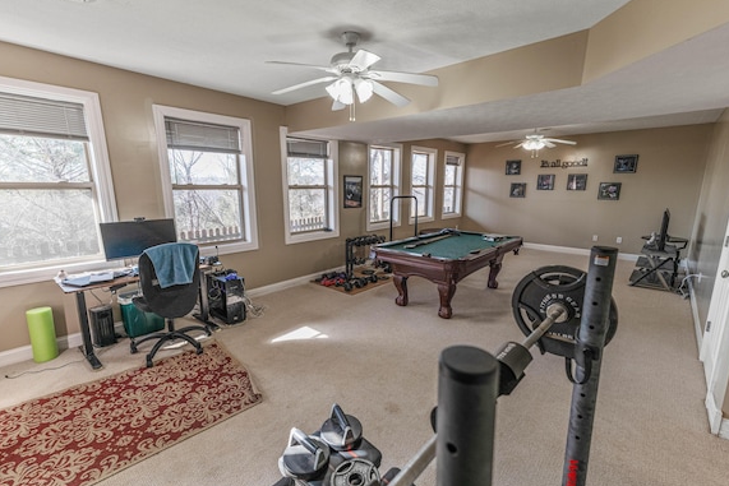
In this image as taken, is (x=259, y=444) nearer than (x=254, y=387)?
Yes

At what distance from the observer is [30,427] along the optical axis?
2.20 m

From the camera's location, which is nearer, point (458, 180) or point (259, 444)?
point (259, 444)

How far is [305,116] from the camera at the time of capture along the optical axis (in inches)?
169

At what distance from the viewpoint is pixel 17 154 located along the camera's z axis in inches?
113

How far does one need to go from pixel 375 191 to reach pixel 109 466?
5.32m

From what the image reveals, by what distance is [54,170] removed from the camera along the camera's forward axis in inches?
120

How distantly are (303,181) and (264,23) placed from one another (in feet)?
9.50

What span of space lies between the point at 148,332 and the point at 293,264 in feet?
6.58

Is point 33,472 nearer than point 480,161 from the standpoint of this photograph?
Yes

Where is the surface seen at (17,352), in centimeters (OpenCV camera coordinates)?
(-300, 95, 296)

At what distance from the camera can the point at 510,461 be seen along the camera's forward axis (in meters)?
1.85

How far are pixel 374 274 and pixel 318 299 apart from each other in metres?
1.26

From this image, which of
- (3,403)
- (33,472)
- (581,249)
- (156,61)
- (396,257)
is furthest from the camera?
(581,249)

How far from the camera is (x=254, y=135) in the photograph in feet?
14.1

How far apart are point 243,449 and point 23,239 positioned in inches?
109

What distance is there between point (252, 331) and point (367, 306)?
4.54 ft

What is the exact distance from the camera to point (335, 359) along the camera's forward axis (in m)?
2.94

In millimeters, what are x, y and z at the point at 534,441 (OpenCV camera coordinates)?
(1049, 1226, 1977)

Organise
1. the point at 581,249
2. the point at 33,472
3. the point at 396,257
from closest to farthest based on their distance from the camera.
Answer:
the point at 33,472, the point at 396,257, the point at 581,249

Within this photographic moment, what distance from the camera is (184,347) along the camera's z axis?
3238 mm

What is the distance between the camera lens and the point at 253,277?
4535 mm

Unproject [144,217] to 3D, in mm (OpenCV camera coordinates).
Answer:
(-2296, -269, 3526)
